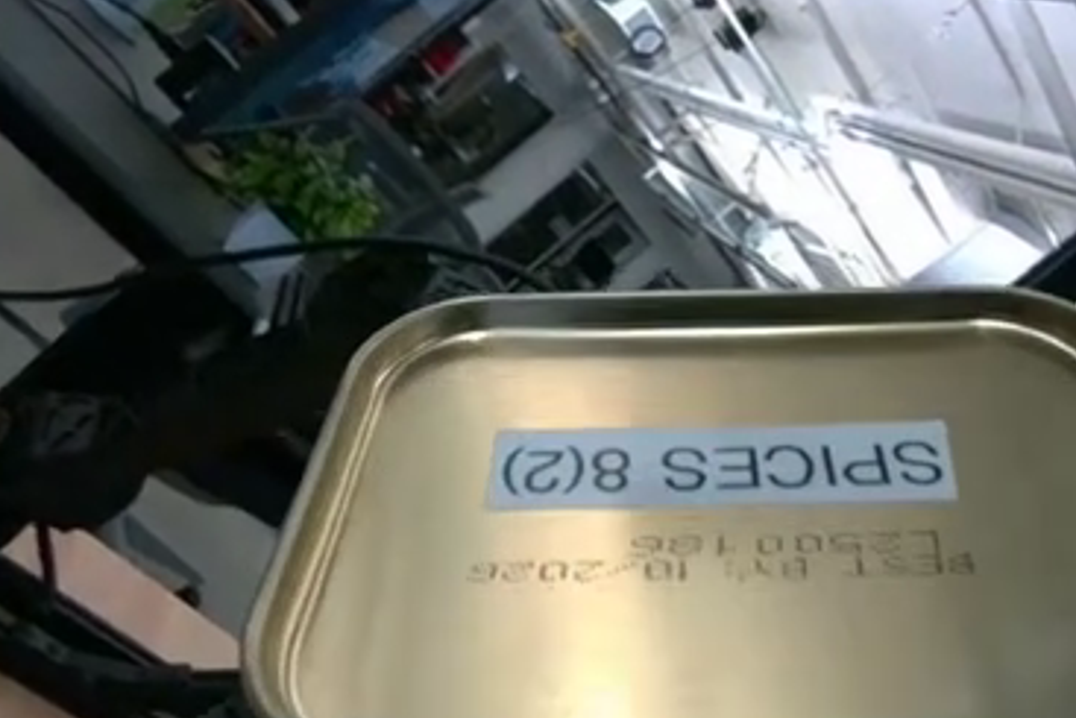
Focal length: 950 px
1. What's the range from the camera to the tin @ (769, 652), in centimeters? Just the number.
6.8
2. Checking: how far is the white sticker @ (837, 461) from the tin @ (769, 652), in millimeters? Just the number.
18
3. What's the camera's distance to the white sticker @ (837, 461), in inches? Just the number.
3.0
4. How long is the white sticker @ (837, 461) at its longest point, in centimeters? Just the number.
3.7
